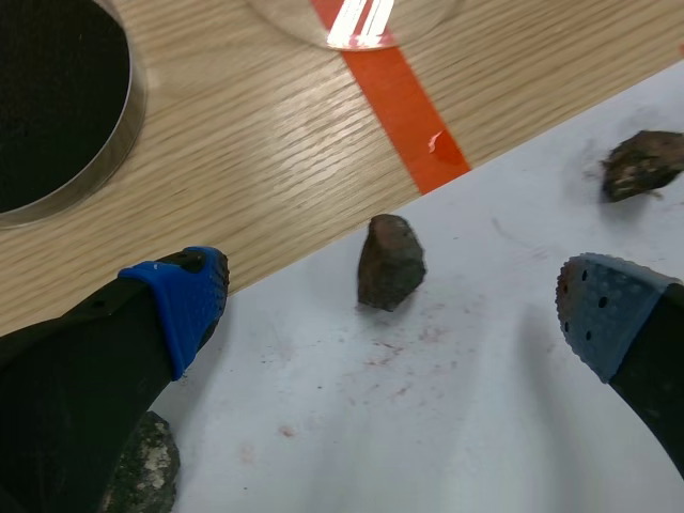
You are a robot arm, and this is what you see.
The point at (352, 51) farther than the point at (154, 278) by?
5.8 centimeters.
How far away does the point at (417, 270) sit from the point where this was shot?
11.7 centimeters.
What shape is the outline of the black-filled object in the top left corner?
Its outline is curved, like part of a circle.
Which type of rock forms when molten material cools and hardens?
Igneous rock forms when molten material cools and hardens.
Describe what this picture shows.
A gripper with two blue-tipped fingers is held over a few dark, rock-like lumps on a white sheet, which lies on a wood-grain table with a strip of tape and round objects nearby.
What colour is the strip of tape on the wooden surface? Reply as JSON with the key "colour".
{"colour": "orange-red"}
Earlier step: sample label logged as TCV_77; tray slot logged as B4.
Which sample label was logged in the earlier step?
The label was TCV_77.
